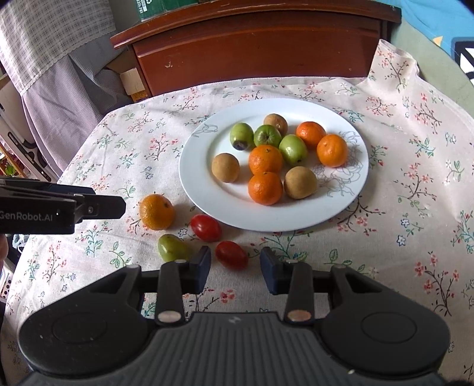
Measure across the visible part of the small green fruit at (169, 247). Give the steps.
True size ~ 2.8 cm
Edge pixels: (157, 248), (191, 246)
Size in the image = sqrt((191 - 157)**2 + (248 - 246)**2) = 34 px
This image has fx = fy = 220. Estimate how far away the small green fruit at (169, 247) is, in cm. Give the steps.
Depth = focal length * true size / size in the image = 220 * 2.8 / 34 = 18.1 cm
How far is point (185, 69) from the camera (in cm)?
33.8
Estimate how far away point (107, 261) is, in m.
0.191
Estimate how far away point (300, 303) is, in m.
0.064
